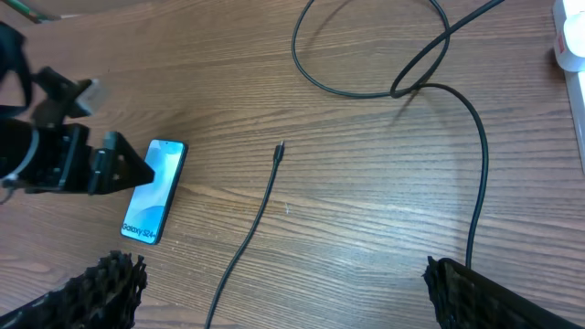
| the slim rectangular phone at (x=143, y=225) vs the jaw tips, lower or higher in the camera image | higher |
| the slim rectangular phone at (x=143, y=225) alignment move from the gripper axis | left: 0.219 m, down: 0.194 m |
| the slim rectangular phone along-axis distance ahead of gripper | 0.286 m |
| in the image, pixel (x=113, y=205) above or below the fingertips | above |
